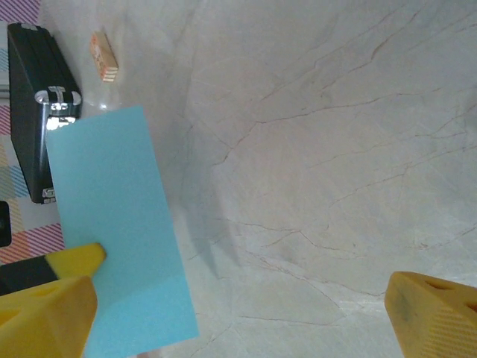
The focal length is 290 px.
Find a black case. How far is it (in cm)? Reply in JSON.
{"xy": [45, 97], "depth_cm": 44.7}
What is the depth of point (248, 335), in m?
0.272
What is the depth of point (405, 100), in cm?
15.0
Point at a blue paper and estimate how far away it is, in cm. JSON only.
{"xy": [105, 171], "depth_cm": 23.8}
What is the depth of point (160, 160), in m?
0.335
